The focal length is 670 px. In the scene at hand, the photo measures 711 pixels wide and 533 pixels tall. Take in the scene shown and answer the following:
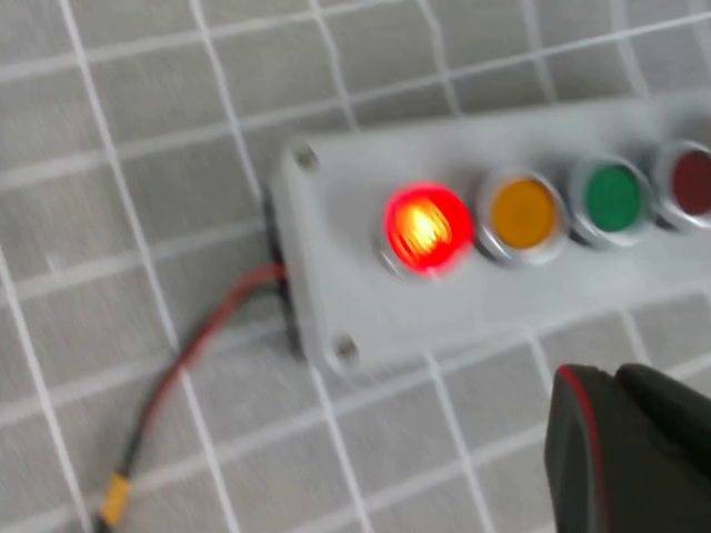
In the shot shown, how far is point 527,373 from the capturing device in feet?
0.93

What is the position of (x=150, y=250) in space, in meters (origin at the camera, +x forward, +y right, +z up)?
(0.254, -0.074, 0.009)

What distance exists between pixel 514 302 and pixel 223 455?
0.398 ft

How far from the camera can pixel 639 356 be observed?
11.60 inches

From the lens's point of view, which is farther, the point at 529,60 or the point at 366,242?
the point at 529,60

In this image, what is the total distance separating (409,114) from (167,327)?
131 millimetres

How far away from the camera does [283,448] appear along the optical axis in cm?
25.7

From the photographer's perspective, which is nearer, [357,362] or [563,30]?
[357,362]

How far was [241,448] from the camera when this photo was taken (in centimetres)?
25.3

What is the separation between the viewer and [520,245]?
0.20 meters

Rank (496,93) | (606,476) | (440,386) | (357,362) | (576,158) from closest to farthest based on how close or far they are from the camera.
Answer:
(606,476), (357,362), (576,158), (440,386), (496,93)

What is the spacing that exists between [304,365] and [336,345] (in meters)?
0.07

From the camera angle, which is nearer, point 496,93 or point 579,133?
point 579,133

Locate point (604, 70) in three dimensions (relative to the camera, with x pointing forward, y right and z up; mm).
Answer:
(308, 116, 93)

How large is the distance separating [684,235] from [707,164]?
0.02 m

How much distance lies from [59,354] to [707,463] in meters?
0.22

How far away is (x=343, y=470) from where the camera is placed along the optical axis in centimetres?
26.1

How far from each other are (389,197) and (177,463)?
12.7 cm

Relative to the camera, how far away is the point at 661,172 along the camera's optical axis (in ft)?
0.72

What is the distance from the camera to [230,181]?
264 millimetres

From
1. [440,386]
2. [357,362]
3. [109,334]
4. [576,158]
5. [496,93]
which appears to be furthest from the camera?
[496,93]

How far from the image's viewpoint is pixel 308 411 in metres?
0.26

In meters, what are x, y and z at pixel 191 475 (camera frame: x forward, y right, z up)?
(0.248, -0.057, -0.074)
